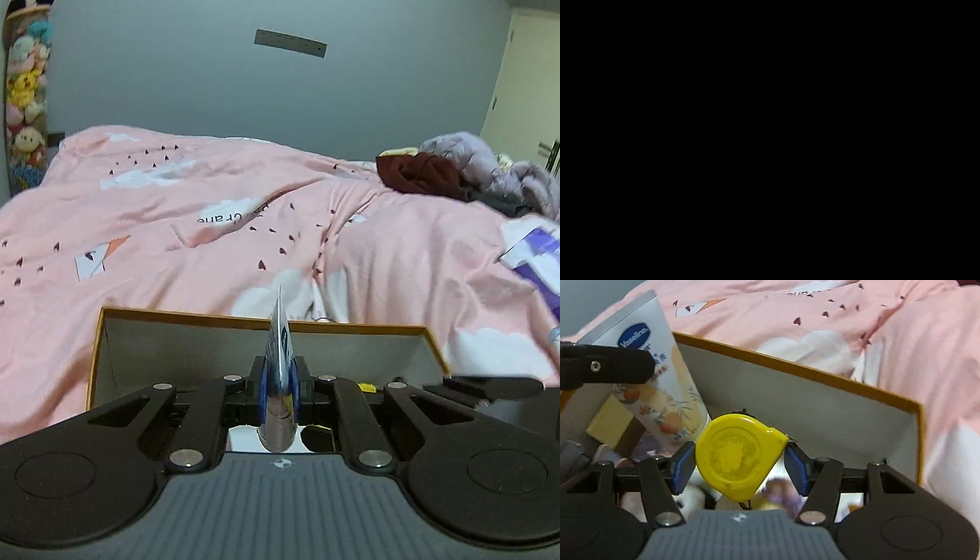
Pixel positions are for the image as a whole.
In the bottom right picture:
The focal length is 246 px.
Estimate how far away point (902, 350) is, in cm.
23.3
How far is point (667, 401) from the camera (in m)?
0.149
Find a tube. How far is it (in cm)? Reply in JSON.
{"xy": [654, 371], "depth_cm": 13.0}
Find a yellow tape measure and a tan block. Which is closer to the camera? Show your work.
Yellow tape measure: at (739, 457), depth ≈ 13.4 cm
Tan block: at (609, 422), depth ≈ 22.0 cm
Comparison: 13.4 < 22.0
Closer to the camera: yellow tape measure
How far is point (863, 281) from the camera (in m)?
0.404
